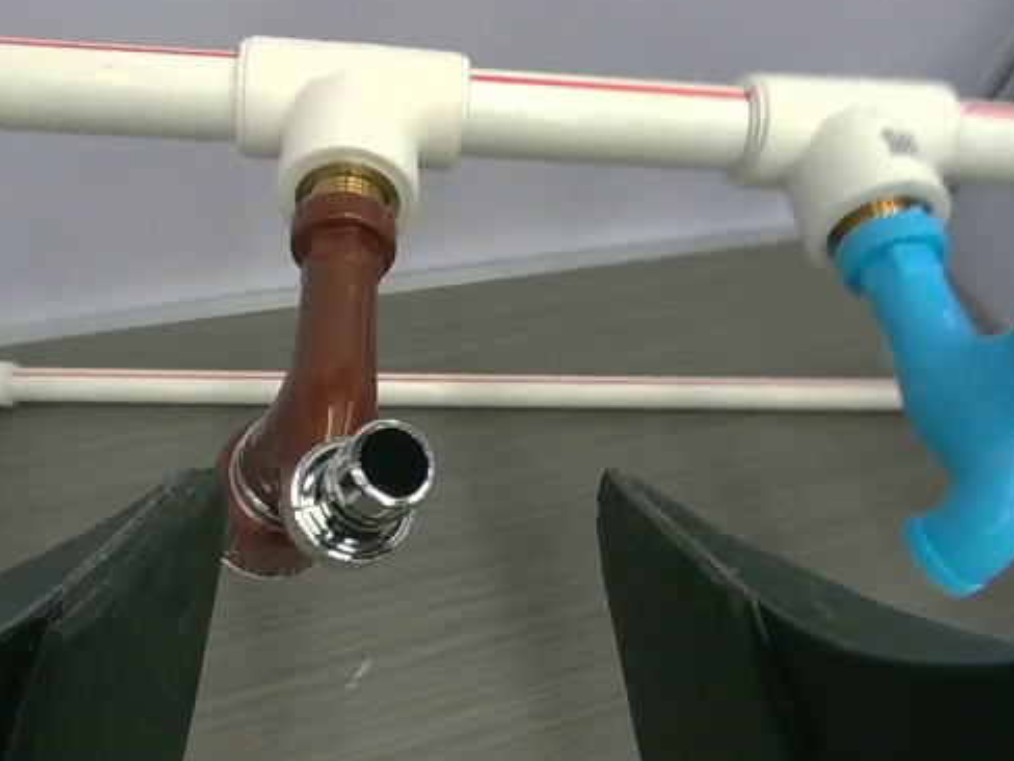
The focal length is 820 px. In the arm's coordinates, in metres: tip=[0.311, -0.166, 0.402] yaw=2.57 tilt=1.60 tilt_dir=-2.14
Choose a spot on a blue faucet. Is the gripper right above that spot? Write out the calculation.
Blue faucet: at (994, 416)
Where the gripper would land: (411, 489)
Offset right in the picture ≈ 0.133 m
Offset up in the picture ≈ 0.031 m
Picture right, in the arm's axes = (cos(yaw), sin(yaw)) = (cos(2.57), sin(2.57)) = (-0.841, 0.541)
Picture up, in the arm's axes = (-sin(yaw), cos(yaw)) = (-0.541, -0.841)
Move = offset right × picture right + offset up × picture up = 0.133 × (-0.841, 0.541) + 0.031 × (-0.541, -0.841) = (-0.129, 0.046) m
Goal = tip + move = (0.311, -0.166) + (-0.129, 0.046) = (0.182, -0.120) m
Length of the move = √((-0.129)² + 0.046²) = 0.137 m
Lined up (within 0.02 m)? 0.137 ≥ 0.02, so no
